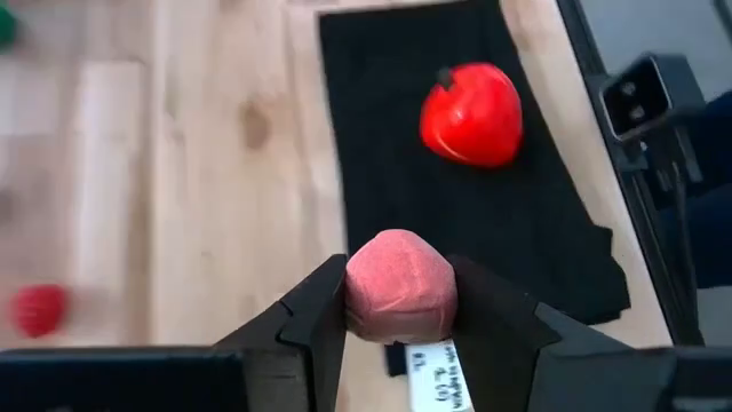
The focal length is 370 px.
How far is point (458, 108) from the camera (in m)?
0.213
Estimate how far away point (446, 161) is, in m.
0.246
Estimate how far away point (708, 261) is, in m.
0.256
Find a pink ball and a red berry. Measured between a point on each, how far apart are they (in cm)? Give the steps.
Pink ball: at (400, 278), depth ≈ 8.6 cm
Red berry: at (39, 299), depth ≈ 18.7 cm
Offset across the image ≈ 17.8 cm
Depth offset = 18.7 - 8.6 = 10.1 cm
Straight-line distance = sqrt(offset across the image^2 + depth offset^2) = sqrt(17.8^2 + 10.1^2) = 20.5 cm
